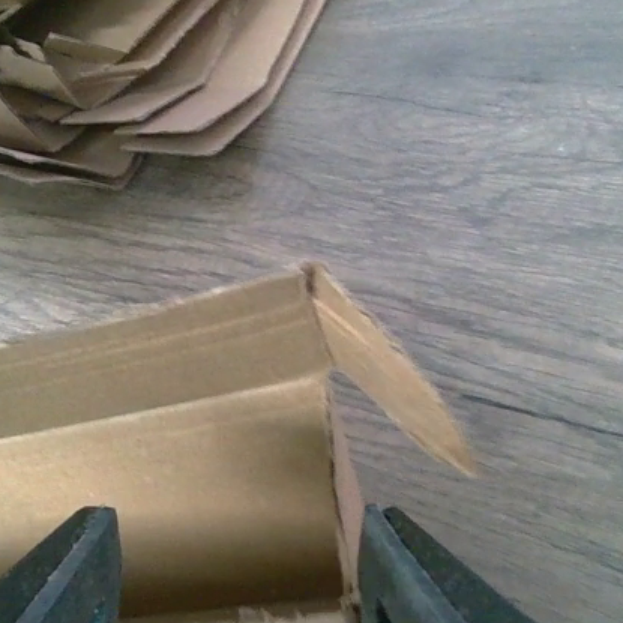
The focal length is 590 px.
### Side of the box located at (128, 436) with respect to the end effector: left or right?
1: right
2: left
2

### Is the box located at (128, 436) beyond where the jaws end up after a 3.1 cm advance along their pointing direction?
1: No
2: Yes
2

